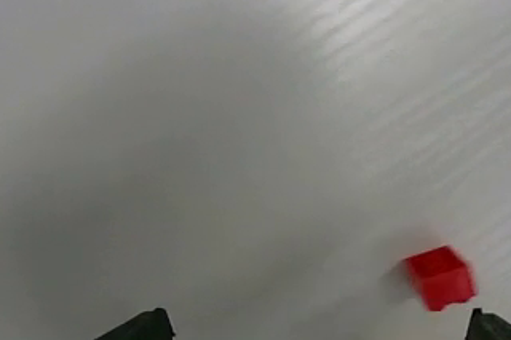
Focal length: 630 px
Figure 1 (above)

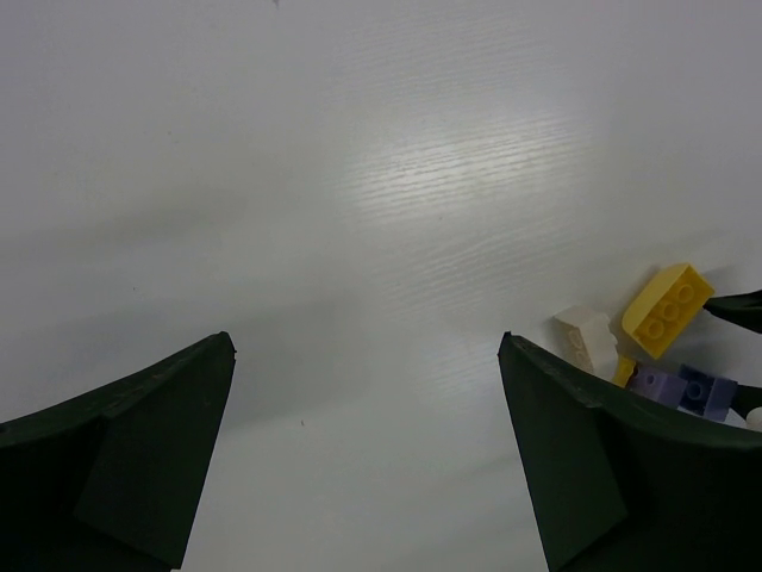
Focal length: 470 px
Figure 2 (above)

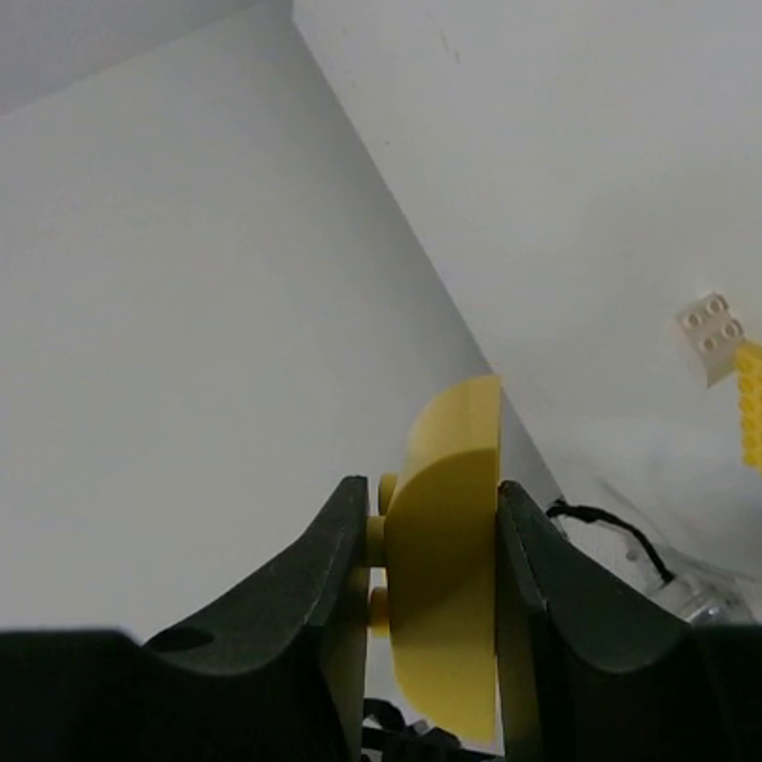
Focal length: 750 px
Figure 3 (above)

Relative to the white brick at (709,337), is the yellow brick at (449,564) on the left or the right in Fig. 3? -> left
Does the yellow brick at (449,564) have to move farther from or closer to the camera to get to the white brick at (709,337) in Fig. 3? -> farther
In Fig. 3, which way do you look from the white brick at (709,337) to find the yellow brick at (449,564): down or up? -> down
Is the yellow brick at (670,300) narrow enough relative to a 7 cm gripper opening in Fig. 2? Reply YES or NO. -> YES
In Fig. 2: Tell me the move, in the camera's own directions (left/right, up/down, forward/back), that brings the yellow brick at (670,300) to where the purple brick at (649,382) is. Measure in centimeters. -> 1.2 cm to the left, 5.7 cm down, 0.5 cm forward
